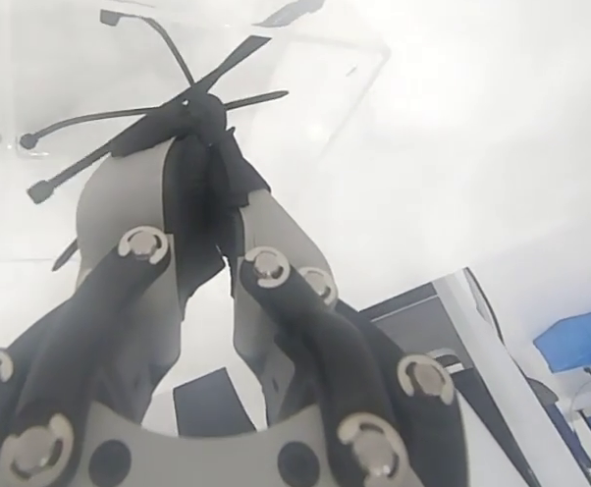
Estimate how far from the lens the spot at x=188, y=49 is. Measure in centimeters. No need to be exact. Roughly 13 cm
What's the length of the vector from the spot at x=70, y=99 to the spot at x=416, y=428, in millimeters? Roughly 130 mm
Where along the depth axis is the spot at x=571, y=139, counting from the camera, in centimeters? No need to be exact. Roughly 25 cm
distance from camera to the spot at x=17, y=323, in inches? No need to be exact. Roughly 10 in
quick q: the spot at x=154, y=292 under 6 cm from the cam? No
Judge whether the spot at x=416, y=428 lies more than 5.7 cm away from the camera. Yes
